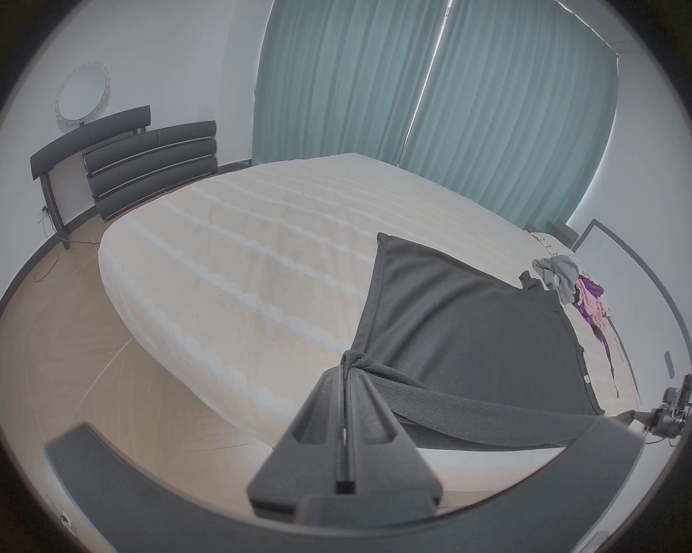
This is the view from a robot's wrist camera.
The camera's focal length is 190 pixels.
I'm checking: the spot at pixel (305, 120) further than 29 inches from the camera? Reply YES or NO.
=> YES
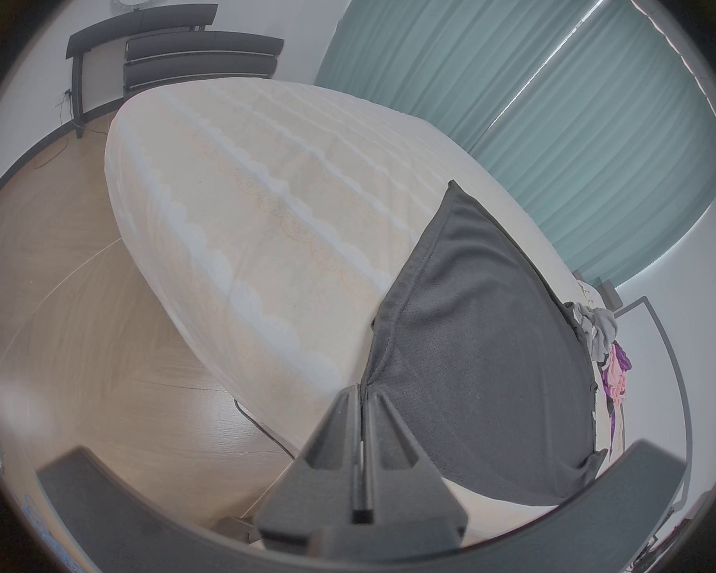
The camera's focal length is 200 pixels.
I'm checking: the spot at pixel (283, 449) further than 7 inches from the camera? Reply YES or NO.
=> YES
